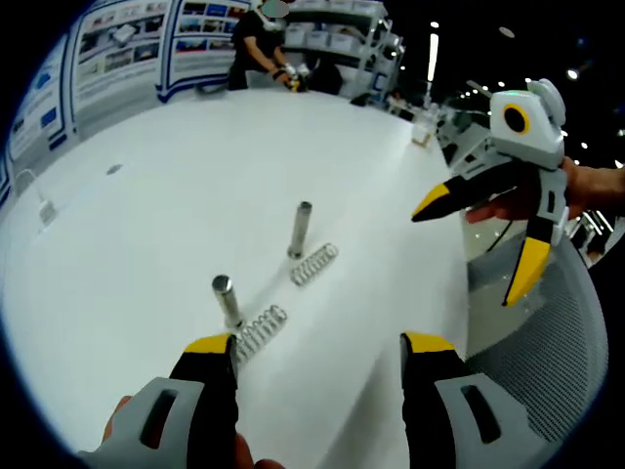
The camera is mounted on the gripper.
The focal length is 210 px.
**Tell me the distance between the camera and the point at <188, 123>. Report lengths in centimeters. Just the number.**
42.5

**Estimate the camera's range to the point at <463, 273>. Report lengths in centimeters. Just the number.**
23.1

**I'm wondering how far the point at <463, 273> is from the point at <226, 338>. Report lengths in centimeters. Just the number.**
28.7

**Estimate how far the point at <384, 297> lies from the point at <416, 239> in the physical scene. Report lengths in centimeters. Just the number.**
11.5

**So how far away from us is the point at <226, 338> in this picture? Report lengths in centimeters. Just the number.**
8.6

